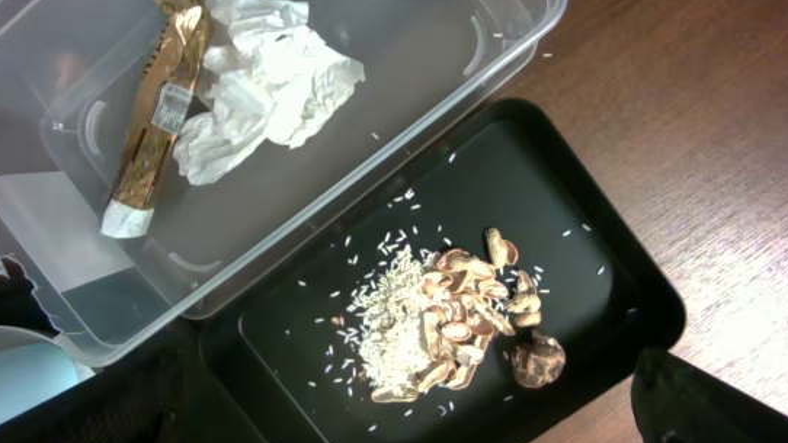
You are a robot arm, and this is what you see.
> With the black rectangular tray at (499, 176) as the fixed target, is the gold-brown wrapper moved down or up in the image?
down
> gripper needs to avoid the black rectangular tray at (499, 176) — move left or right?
left
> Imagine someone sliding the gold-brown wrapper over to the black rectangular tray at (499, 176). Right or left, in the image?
right
